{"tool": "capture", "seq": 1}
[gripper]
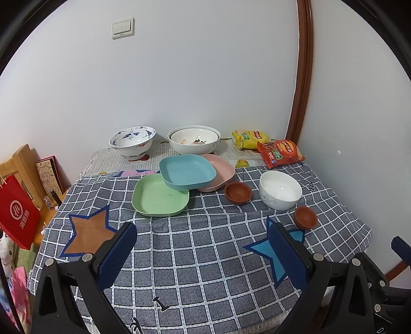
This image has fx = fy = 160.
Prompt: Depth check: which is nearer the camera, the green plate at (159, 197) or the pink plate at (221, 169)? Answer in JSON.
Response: {"answer": "green plate"}

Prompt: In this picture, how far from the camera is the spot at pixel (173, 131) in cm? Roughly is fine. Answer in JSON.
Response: {"answer_cm": 61}

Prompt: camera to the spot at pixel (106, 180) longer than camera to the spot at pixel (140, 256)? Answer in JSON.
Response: {"answer": true}

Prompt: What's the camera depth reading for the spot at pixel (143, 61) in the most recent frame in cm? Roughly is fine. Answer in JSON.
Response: {"answer_cm": 45}

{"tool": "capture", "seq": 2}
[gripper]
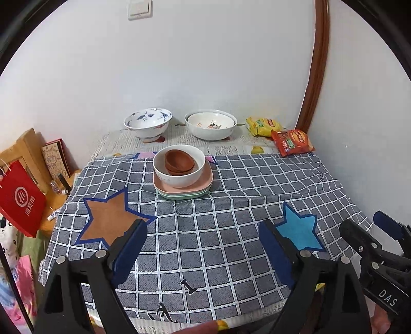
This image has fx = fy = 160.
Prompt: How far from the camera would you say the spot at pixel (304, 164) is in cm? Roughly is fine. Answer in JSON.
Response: {"answer_cm": 51}

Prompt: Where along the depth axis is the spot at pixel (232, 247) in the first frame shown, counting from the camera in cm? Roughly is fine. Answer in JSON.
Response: {"answer_cm": 30}

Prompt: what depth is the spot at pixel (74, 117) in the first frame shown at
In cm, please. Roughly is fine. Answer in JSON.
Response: {"answer_cm": 50}

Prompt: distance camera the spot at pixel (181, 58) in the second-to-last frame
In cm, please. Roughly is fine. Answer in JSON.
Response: {"answer_cm": 48}

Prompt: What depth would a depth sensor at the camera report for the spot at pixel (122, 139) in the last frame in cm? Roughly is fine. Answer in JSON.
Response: {"answer_cm": 55}

